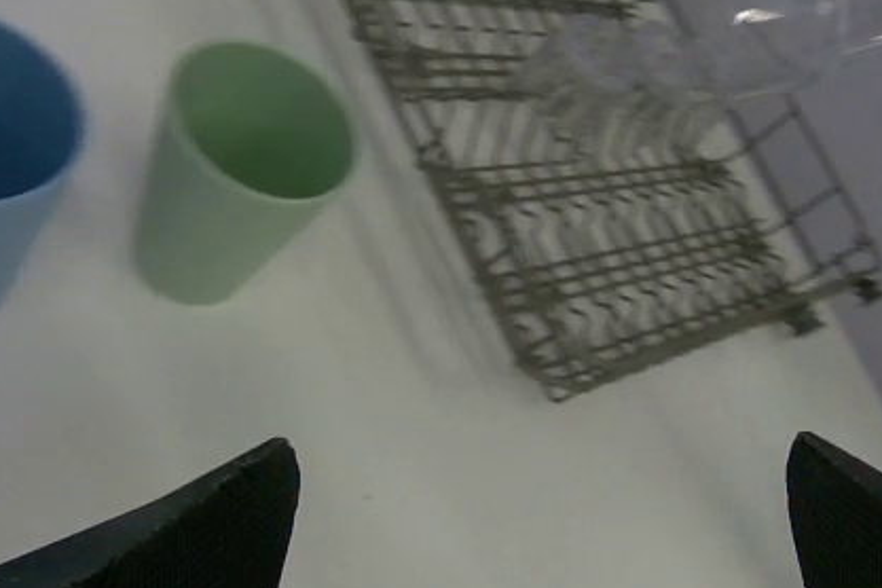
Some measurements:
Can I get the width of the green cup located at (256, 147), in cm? 8 centimeters
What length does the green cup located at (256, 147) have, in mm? 134 millimeters
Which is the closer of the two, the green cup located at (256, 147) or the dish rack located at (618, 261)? the green cup
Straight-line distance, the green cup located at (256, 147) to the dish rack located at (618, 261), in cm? 32 centimeters
